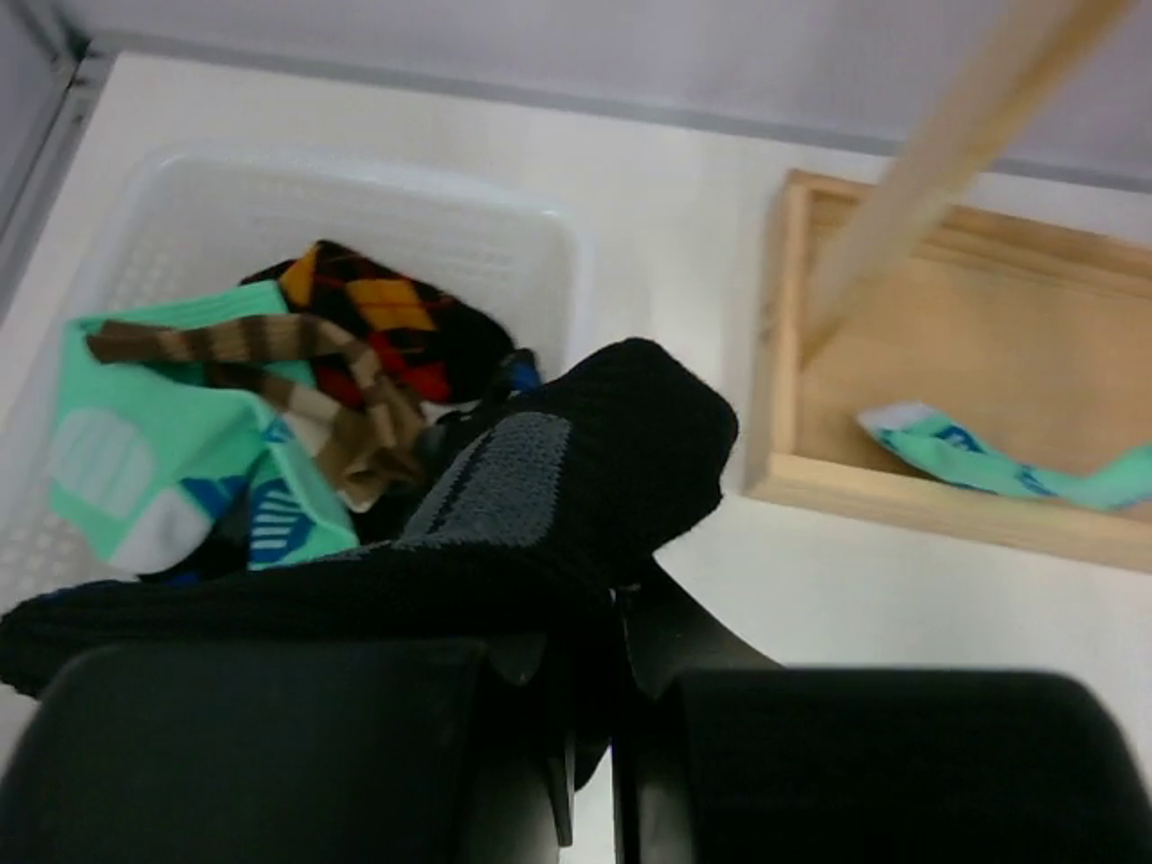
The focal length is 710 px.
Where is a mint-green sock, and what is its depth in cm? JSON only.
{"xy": [157, 450], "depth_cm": 32.1}
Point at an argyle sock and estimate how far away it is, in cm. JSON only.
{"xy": [434, 342], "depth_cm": 43.5}
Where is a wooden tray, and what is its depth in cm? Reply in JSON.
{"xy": [1010, 324], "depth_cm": 53.5}
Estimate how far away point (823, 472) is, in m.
0.424
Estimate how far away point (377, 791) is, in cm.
3.0
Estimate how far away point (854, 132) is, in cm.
60.3
